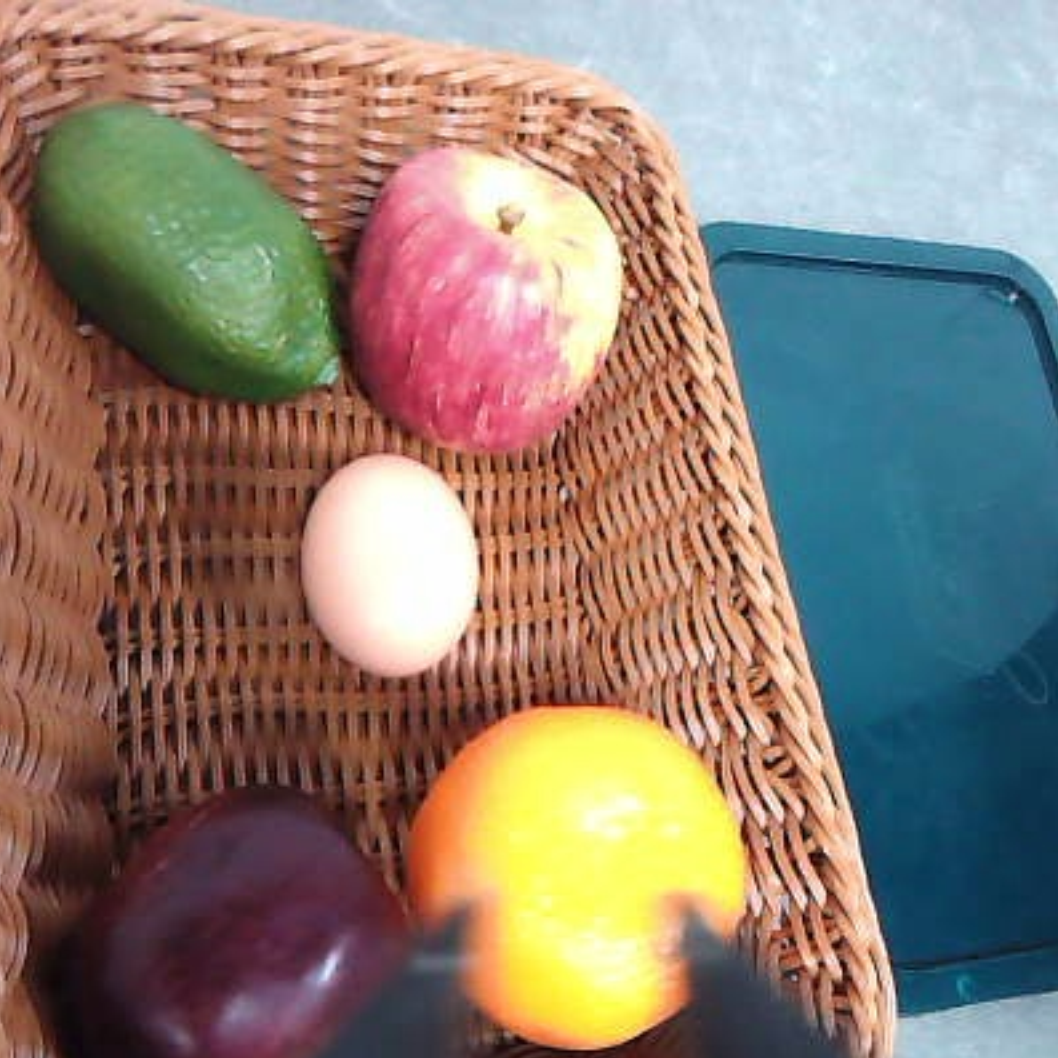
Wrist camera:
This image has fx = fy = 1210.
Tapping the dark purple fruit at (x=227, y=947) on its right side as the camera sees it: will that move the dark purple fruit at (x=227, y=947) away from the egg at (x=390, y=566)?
yes
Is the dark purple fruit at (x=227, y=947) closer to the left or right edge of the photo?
left
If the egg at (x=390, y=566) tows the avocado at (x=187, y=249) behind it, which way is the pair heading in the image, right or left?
right
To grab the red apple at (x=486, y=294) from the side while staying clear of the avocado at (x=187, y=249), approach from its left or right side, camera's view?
right
